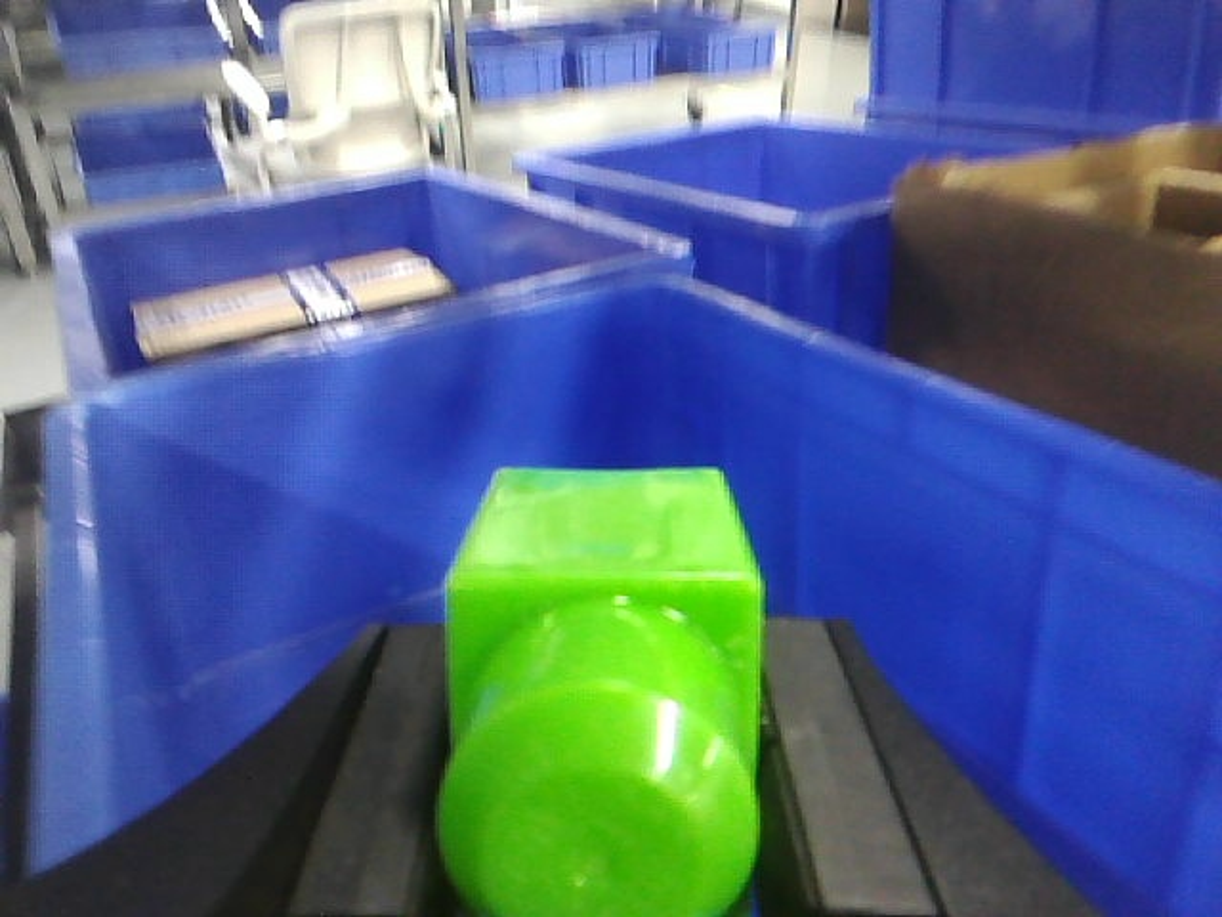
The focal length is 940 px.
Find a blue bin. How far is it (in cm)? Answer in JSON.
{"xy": [287, 518], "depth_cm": 48.7}
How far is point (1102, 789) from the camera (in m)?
0.344
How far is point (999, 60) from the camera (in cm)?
92.1
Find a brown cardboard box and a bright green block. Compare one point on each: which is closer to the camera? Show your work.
Brown cardboard box: at (1068, 289), depth ≈ 52.2 cm
Bright green block: at (602, 633), depth ≈ 8.9 cm
Comparison: 8.9 < 52.2
Closer to the camera: bright green block
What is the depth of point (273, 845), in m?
0.072
